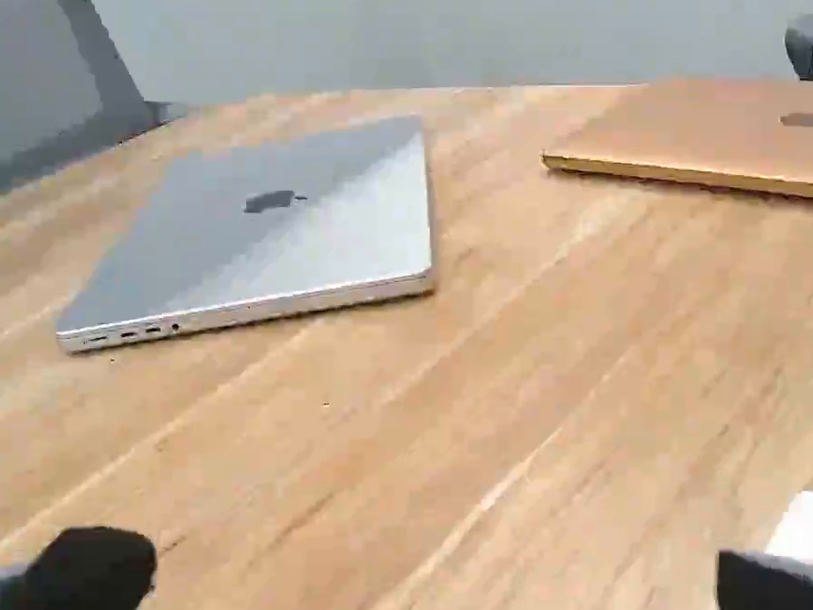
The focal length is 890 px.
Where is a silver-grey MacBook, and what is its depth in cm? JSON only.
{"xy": [319, 219], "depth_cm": 57.9}
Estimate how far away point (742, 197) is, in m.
0.535
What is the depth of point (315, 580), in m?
0.317
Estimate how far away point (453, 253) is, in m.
0.537
